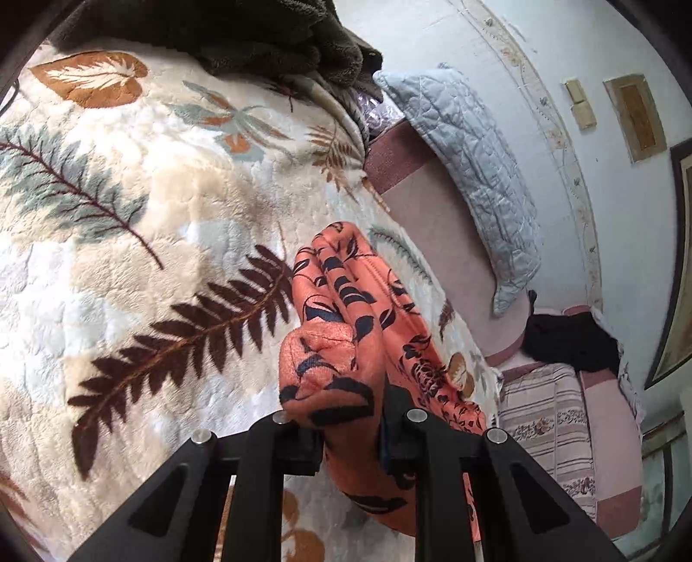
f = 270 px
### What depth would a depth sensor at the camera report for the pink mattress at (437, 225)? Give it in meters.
0.562m

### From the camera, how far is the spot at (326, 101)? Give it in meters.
0.376m

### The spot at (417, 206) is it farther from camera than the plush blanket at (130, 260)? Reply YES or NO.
YES

